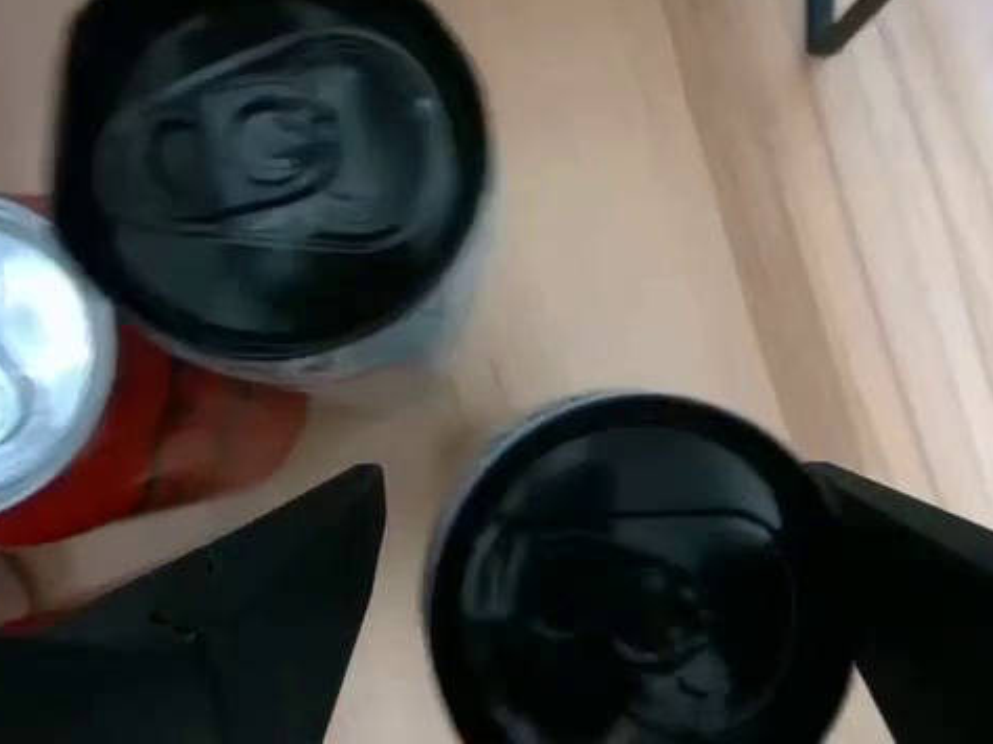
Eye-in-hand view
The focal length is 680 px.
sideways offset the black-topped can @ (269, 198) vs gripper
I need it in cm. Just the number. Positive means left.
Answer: +4.3
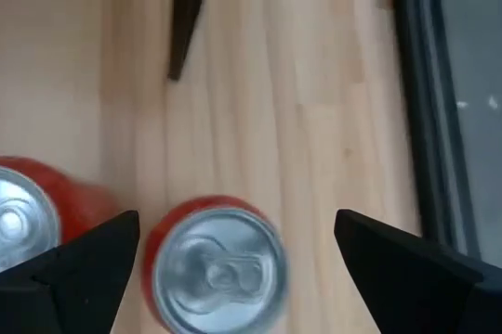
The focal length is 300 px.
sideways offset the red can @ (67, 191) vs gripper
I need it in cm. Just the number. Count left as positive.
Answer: +6.9
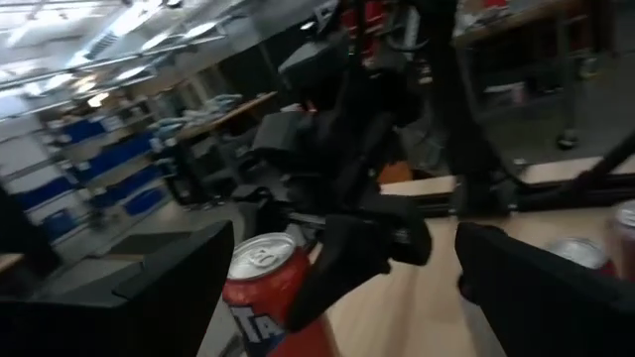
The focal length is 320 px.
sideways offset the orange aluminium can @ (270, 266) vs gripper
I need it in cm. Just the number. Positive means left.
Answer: +4.2
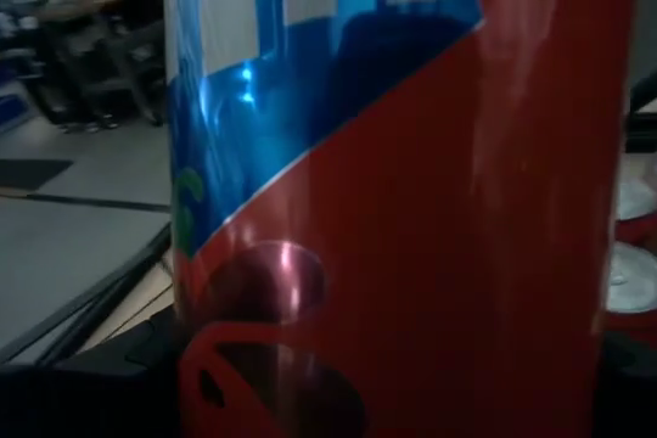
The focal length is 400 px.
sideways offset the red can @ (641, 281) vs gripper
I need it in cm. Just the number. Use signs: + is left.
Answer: -16.5
